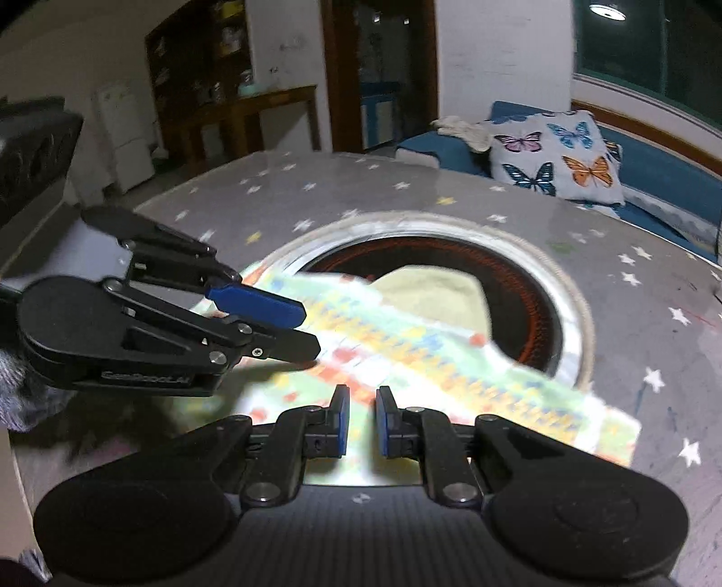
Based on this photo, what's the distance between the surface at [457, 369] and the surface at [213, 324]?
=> 141mm.
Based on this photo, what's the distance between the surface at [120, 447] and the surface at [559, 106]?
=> 2069mm.
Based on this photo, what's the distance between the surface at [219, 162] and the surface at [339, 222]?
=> 3773mm.
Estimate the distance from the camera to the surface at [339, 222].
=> 385mm.
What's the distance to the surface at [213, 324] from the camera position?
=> 133mm.
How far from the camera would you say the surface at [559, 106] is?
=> 1320mm.
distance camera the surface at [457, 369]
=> 197mm.
